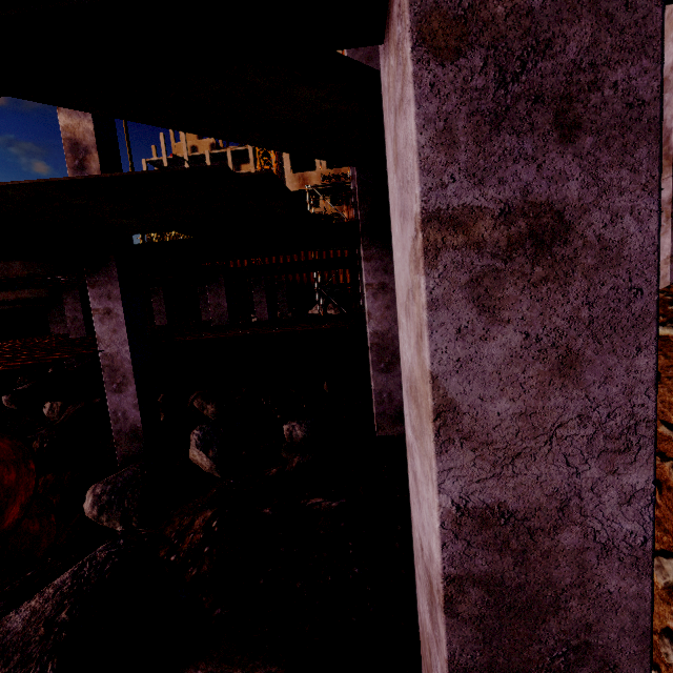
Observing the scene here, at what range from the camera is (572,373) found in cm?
91

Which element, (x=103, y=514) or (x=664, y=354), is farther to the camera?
(x=103, y=514)

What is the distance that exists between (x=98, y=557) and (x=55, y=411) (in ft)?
33.2

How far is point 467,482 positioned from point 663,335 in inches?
108

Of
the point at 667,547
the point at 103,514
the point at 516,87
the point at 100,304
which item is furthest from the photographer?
the point at 100,304

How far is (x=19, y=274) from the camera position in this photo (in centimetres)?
645

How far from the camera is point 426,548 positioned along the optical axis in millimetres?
1230

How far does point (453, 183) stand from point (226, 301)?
1096cm

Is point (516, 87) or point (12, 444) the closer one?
point (516, 87)

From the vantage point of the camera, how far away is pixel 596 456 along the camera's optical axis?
3.07ft

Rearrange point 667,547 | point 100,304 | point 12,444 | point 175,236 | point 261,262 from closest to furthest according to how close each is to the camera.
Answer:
point 667,547 < point 12,444 < point 100,304 < point 261,262 < point 175,236

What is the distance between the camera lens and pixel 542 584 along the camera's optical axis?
989 mm

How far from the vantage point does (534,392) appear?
36.4 inches

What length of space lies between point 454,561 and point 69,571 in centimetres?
263

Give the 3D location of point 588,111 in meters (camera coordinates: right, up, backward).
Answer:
(0.62, 0.56, -0.83)

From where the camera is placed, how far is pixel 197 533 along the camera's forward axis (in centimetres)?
370

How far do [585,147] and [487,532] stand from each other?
1.07 metres

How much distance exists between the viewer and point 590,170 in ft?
2.79

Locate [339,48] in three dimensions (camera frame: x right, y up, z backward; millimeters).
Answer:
(10, 1072, -1254)

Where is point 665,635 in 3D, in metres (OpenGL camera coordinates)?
(1.80, -1.64, -1.84)

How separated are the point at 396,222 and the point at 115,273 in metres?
6.40

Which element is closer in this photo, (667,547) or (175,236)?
(667,547)

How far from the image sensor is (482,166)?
2.83ft
